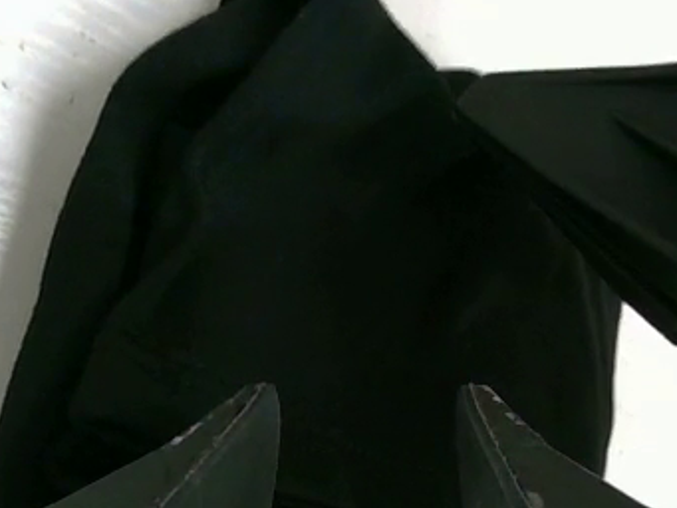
**How far back from the lens is the spot at pixel x=187, y=241?**
The spot at pixel x=187, y=241 appears at a camera distance of 190 mm.

**The spot at pixel x=594, y=122 is how far from the camera?**
From the viewpoint of this photo, the spot at pixel x=594, y=122 is 180 mm away.

**Range to the spot at pixel x=318, y=435?**
The camera is separated from the spot at pixel x=318, y=435 by 210 mm.

**Is the spot at pixel x=86, y=223 more in the foreground than the spot at pixel x=179, y=22? (yes/no)**
Yes.

**How far is the spot at pixel x=80, y=175 from where the picture was taken?**
The spot at pixel x=80, y=175 lies at roughly 181 mm from the camera.

**In the actual world, the spot at pixel x=318, y=435 is how far from the spot at pixel x=80, y=175?**
The direct distance between the spot at pixel x=318, y=435 and the spot at pixel x=80, y=175 works out to 90 mm.

**How far is it from the spot at pixel x=86, y=223 over to the spot at pixel x=187, y=241?**
Taking depth into account, the spot at pixel x=86, y=223 and the spot at pixel x=187, y=241 are 24 mm apart.

